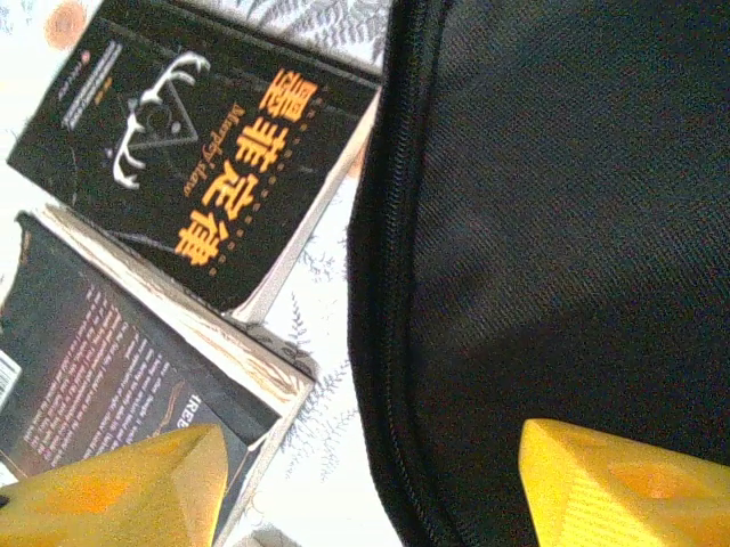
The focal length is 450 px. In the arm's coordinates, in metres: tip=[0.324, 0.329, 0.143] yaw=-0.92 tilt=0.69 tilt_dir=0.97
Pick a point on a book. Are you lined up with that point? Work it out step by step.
Book: pixel (201, 137)
Going straight down, the gripper lands at: (432, 402)
Error right in the image ≈ -0.124 m
Error up in the image ≈ 0.145 m
Image right, in the arm's axes = (cos(yaw), sin(yaw)) = (cos(-0.92), sin(-0.92)) = (0.606, -0.796)
Image up, in the arm's axes = (-sin(yaw), cos(yaw)) = (0.796, 0.606)
Move = error right * image right + error up * image up = -0.124 * (0.606, -0.796) + 0.145 * (0.796, 0.606) = (0.040, 0.187) m
Target = tip + move = (0.324, 0.329) + (0.040, 0.187) = (0.364, 0.516) m
Distance to move = sqrt(0.040^2 + 0.187^2) = 0.191 m
Lined up (within 0.02 m)? 0.191 >= 0.02, so no
